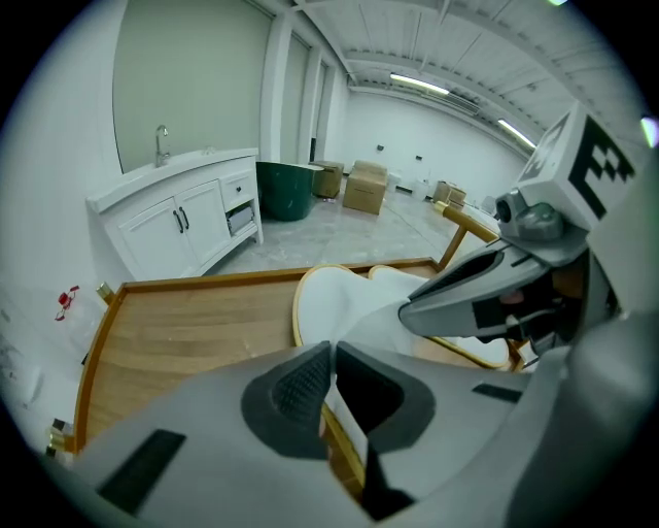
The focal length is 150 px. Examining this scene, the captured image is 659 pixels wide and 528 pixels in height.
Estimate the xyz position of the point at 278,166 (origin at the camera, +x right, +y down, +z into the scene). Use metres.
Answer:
(-0.425, -0.833, 1.161)

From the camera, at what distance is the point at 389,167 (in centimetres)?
361.1

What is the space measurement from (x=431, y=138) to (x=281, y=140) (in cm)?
365.8

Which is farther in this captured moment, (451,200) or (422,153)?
(422,153)

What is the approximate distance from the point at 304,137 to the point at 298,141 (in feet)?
0.420

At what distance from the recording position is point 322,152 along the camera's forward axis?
2.902 m

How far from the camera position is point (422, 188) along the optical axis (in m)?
3.348

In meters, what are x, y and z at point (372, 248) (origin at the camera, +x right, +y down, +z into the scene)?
(0.438, -0.165, 1.522)

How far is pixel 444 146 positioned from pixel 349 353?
500.8 cm

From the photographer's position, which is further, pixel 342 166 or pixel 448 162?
pixel 448 162

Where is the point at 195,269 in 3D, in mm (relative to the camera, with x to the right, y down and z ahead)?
(-790, 31, 755)

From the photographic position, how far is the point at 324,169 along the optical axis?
80.60 inches

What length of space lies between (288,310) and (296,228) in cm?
152.1

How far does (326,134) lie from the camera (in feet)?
8.766

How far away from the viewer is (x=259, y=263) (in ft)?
3.816

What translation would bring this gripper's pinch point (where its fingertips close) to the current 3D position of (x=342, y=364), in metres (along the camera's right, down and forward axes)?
(0.001, 0.015, -0.015)

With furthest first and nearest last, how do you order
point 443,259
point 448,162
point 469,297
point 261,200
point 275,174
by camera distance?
point 448,162, point 261,200, point 275,174, point 443,259, point 469,297

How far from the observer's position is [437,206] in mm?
302

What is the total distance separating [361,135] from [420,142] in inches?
59.67

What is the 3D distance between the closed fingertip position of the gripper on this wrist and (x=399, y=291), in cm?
14.5

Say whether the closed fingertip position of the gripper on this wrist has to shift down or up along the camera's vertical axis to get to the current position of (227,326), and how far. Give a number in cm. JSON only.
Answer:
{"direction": "down", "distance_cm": 2.2}

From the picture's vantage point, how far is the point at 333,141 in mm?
3043

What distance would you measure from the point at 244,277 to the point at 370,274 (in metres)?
0.195

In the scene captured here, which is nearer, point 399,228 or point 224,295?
point 224,295

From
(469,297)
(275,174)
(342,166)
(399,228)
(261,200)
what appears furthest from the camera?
(342,166)

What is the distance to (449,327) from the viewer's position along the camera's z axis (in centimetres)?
7.6

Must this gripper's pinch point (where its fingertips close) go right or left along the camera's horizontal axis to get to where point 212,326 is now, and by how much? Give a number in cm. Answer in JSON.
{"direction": "left", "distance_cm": 15.0}
